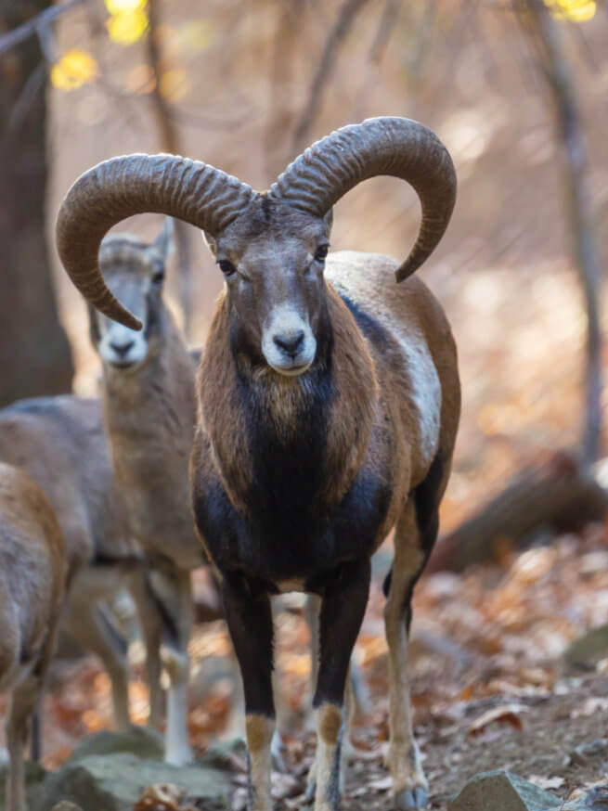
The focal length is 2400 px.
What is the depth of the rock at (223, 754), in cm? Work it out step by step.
Edge pixels: (200, 756), (246, 756)
Real size ≈ 27.4 cm
Size in the image = 246 − 200 = 46 px
Depth = focal length × real size / size in the image = 2400 × 27.4 / 46 = 1429.6 cm
